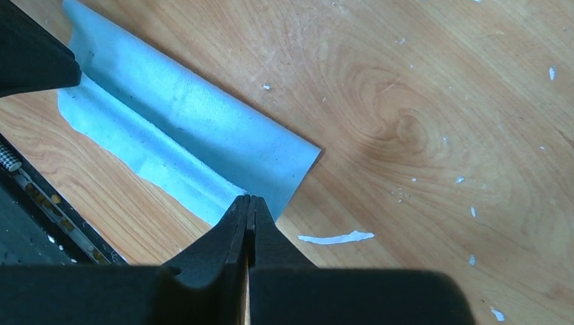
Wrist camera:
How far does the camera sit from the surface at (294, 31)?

14.2 cm.

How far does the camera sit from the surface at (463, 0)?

12.3 cm.

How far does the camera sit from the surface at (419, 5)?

12.8 cm.

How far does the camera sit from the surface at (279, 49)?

14.6 cm.

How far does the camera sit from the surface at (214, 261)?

8.0 cm.

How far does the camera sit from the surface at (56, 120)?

19.3 cm.

